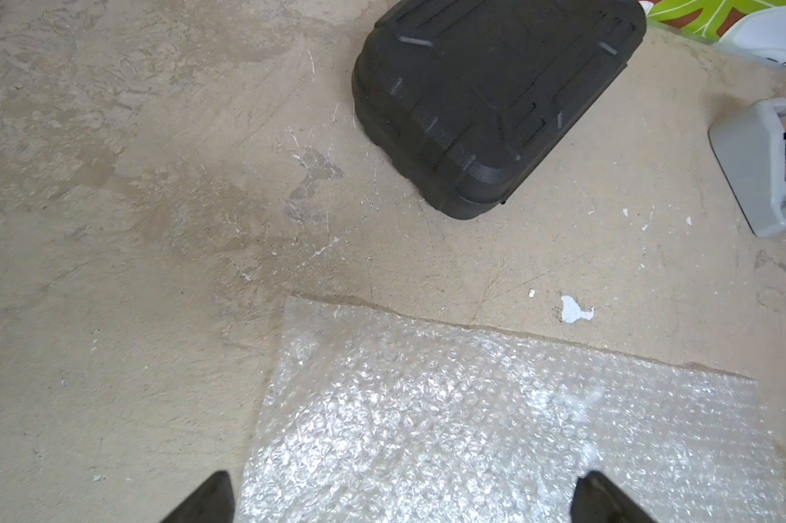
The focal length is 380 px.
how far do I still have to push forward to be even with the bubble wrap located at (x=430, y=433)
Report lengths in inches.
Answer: 4.7
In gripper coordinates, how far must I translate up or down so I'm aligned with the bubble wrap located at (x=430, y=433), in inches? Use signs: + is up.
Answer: -4.4
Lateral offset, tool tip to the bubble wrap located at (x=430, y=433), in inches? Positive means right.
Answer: 0.6
